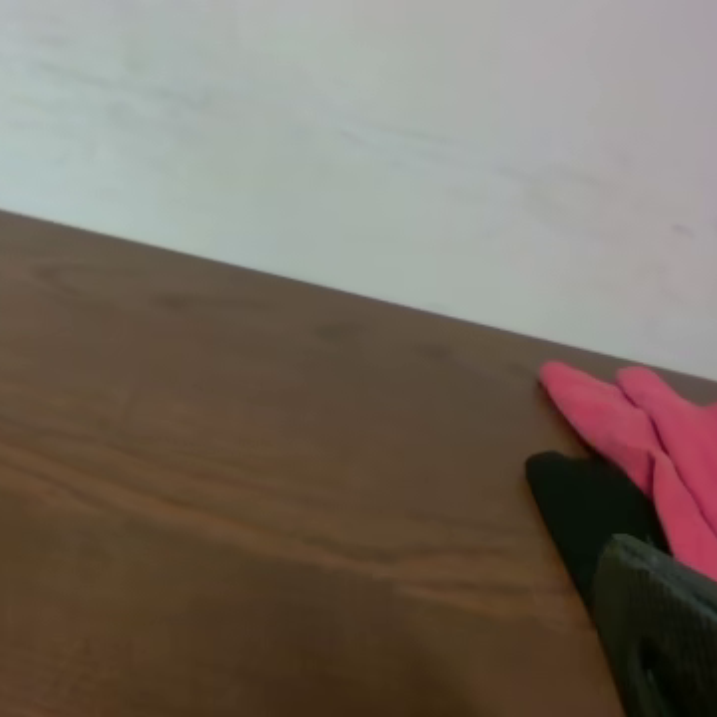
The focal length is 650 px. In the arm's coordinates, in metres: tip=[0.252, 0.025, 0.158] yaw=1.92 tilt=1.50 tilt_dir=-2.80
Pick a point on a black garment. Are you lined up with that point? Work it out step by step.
Black garment: at (592, 506)
Going straight down, the gripper lands: below the picture
Gap right in the picture ~ 0.222 m
Gap up in the picture ~ 0.236 m
Picture right, in the arm's axes = (cos(yaw), sin(yaw)) = (cos(1.92), sin(1.92)) = (-0.342, 0.940)
Picture up, in the arm's axes = (-sin(yaw), cos(yaw)) = (-0.940, -0.342)
Move = gap right * picture right + gap up * picture up = 0.222 * (-0.342, 0.940) + 0.236 * (-0.940, -0.342) = (-0.298, 0.128) m
Target = tip + move = (0.252, 0.025) + (-0.298, 0.128) = (-0.046, 0.153) m
Length of the move = sqrt((-0.298)**2 + 0.128**2) = 0.324 m
Lined up (within 0.02 m)? 0.324 >= 0.02, so no
